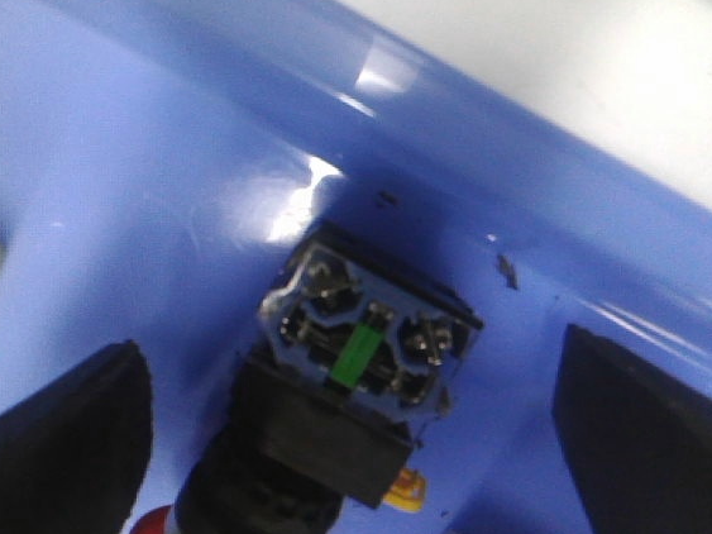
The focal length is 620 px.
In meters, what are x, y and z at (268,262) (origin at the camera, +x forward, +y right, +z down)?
(0.134, -0.019, -0.001)

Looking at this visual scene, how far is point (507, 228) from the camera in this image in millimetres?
117

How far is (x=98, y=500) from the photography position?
0.10m

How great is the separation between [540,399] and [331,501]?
2.07 inches

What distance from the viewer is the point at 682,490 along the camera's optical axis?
81mm

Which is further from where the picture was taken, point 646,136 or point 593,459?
point 646,136

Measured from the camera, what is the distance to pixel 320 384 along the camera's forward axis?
109 millimetres

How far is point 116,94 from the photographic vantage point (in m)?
0.13

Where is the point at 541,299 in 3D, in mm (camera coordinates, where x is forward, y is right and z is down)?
(136, 40, 7)

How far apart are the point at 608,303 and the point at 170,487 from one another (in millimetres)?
106

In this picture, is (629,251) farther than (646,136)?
No

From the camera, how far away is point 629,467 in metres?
0.09

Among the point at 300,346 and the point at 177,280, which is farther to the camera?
the point at 177,280

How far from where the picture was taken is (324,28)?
9.8 cm

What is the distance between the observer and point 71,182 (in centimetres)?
13.2

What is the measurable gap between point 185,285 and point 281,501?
0.05 meters

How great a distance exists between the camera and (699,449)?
7.8 cm

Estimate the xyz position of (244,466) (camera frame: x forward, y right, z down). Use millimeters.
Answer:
(114, -20, 36)

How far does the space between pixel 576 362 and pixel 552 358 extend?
2.8 cm

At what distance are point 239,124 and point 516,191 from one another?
0.193 ft

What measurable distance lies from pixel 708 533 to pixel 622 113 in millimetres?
85
